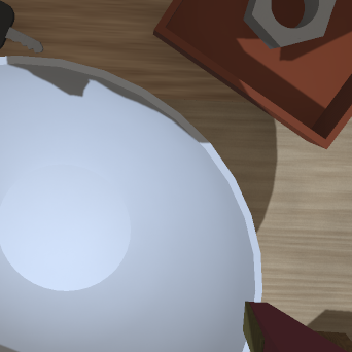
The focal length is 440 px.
Tell me the distance from the camera to the bowl at (39, 221). Give it in inches. Answer in JSON.
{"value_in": 10.2}
Measure the surface at (5, 139) to the bowl at (39, 221), straight line. Give it in inches. Answer in JSON.
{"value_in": 2.1}
I want the one farther from the camera, the surface at (267, 228) or the surface at (222, 306). Answer in JSON.
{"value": "surface at (267, 228)"}
